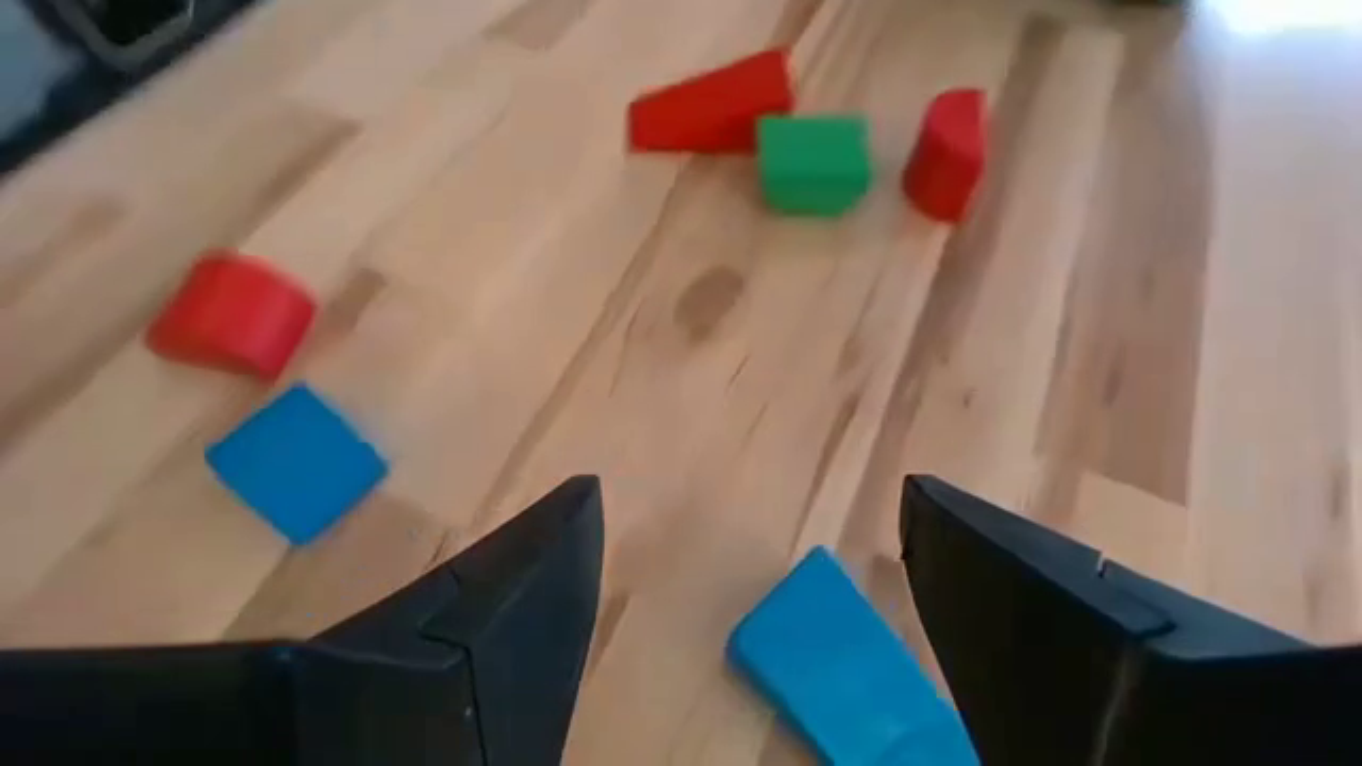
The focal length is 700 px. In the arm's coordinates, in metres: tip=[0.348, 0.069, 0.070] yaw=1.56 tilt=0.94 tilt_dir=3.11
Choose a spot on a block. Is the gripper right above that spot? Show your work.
Block: pixel (839, 652)
Where the gripper would land: (725, 631)
Gap right in the image ≈ 0.025 m
Gap up in the image ≈ -0.009 m
Image right, in the arm's axes = (cos(yaw), sin(yaw)) = (cos(1.56), sin(1.56)) = (0.011, 1.000)
Image up, in the arm's axes = (-sin(yaw), cos(yaw)) = (-1.000, 0.011)
Move = gap right * image right + gap up * image up = 0.025 * (0.011, 1.000) + (-0.009) * (-1.000, 0.011) = (0.009, 0.025) m
Goal = tip + move = (0.348, 0.069) + (0.009, 0.025) = (0.357, 0.094) m
Length of the move = sqrt(0.009^2 + 0.025^2) = 0.027 m
Lined up (within 0.02 m)? 0.027 >= 0.02, so no
